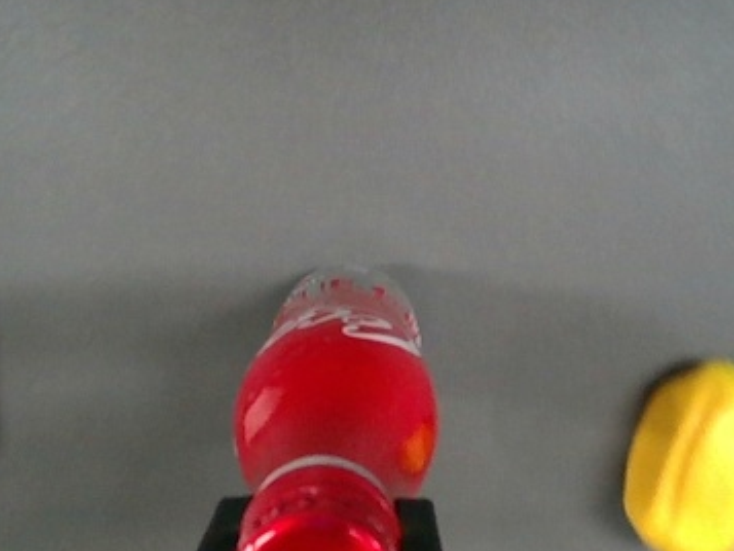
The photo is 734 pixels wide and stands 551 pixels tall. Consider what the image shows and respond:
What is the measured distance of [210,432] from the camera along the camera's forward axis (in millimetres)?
337

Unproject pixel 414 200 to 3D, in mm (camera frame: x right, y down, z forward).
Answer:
(19, -30, 316)

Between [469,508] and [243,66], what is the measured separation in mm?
206

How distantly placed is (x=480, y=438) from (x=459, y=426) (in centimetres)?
1.0

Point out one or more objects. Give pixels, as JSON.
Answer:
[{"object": "small clear red-labelled coke bottle", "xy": [332, 426]}]

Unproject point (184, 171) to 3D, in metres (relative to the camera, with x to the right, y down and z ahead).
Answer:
(-0.073, -0.041, 0.316)

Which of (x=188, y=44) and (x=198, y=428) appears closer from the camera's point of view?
(x=188, y=44)

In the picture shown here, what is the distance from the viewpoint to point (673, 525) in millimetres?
299

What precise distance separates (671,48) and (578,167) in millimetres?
57

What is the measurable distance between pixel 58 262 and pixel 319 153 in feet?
0.382

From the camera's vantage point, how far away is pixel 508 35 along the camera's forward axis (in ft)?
0.996

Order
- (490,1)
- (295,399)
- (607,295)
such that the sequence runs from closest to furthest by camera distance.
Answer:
(295,399) < (490,1) < (607,295)

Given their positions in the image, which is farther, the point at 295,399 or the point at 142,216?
the point at 142,216

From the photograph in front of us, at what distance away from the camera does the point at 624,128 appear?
30.9 centimetres

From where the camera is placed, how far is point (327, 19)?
11.95 inches

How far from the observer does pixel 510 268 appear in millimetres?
321

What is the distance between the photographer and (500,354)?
32.8 cm

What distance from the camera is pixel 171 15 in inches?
11.98
